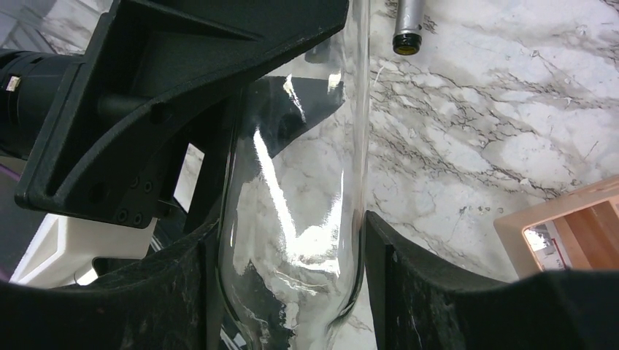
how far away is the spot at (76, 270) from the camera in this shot approximately 0.132m
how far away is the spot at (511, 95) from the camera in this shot approximately 0.328m
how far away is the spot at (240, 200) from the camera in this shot approximately 0.125m
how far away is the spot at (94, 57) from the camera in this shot approximately 0.104m
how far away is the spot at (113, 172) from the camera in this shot approximately 0.104m
